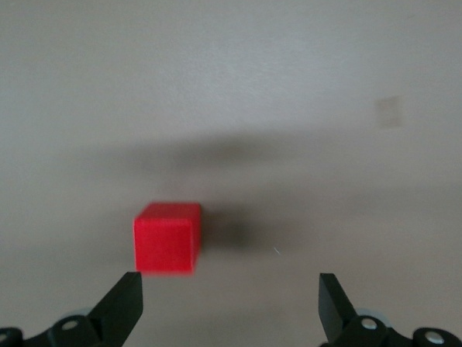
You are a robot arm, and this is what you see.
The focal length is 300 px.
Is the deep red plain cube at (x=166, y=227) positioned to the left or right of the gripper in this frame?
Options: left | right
left
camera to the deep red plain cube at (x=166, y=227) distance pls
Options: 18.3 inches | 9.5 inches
9.5 inches
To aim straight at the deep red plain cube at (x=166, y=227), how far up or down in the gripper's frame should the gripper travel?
Up 0.3 inches.
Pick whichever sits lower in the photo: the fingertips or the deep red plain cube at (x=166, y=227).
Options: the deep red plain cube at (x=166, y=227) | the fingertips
the fingertips
